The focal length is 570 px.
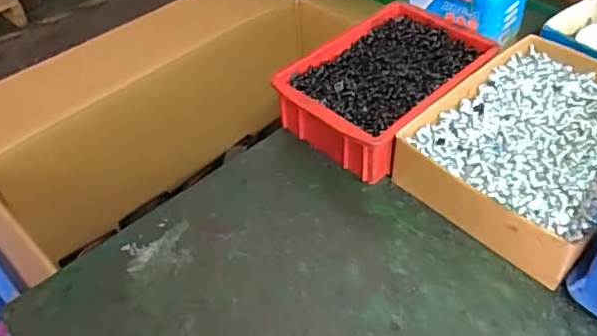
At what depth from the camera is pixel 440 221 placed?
46.8cm

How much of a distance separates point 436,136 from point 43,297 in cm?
33.2

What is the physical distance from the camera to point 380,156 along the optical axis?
0.47 meters

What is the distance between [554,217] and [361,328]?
0.525 ft

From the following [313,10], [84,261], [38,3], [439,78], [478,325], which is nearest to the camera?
[478,325]

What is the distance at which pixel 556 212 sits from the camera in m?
0.41

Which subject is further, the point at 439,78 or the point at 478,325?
the point at 439,78

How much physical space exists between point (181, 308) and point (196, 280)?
2.4 cm

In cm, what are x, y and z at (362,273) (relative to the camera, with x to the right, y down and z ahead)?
(5.0, 8.0, 44.1)

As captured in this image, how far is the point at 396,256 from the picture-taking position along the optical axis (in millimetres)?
448

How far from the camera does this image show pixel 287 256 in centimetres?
45.7

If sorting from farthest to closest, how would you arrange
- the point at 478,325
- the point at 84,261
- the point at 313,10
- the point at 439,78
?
1. the point at 313,10
2. the point at 439,78
3. the point at 84,261
4. the point at 478,325

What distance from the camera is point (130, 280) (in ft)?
1.47

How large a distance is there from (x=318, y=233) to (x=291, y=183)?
0.06m

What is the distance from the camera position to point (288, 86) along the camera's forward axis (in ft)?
1.67

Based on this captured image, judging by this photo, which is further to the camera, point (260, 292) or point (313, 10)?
point (313, 10)

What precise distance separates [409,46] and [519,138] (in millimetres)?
147

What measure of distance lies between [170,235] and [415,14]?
13.26 inches

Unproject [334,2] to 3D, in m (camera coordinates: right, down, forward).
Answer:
(0.064, -0.287, 0.974)

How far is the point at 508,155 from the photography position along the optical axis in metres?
0.47

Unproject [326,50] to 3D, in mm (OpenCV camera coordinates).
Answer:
(28, -116, 556)

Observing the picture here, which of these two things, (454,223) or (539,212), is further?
(454,223)

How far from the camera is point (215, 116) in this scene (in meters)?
1.09
